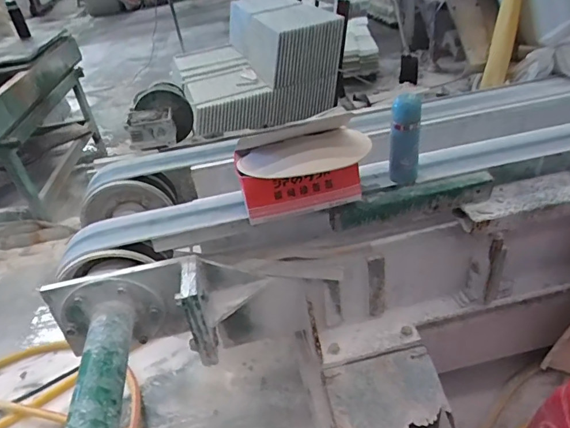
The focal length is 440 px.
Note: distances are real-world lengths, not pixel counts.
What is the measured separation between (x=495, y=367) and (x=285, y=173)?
1.052 metres

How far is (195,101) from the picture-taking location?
101.99 inches

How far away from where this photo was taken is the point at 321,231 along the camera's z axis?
3.719 feet

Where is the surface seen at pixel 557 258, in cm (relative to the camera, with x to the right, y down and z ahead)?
(73.2, 12.0, 118.7)

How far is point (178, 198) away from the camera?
1448 millimetres

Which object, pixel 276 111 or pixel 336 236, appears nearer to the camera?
pixel 336 236

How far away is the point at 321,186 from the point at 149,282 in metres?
0.429

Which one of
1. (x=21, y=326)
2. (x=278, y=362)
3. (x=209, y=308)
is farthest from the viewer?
(x=21, y=326)

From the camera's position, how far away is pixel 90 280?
0.930m

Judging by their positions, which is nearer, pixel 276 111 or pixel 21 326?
pixel 21 326

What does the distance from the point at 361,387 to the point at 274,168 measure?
1.894 feet

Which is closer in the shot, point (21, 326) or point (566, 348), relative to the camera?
point (566, 348)

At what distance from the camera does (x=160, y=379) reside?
1604mm

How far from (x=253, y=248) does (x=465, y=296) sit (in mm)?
576

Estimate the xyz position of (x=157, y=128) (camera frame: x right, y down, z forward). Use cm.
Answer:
(-39.6, -26.3, 136.9)

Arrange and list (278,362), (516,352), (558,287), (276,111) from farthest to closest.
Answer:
(276,111) > (278,362) > (516,352) > (558,287)

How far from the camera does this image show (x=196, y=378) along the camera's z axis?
1.591 m

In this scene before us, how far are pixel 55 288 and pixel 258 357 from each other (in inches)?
34.66

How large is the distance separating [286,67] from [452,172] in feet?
5.048

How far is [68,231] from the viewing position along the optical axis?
2.316 m

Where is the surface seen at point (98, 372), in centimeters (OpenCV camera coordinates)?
(-34.3, 29.2, 81.4)

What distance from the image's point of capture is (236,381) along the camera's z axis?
1.607m

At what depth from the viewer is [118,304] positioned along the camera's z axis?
97.6 centimetres
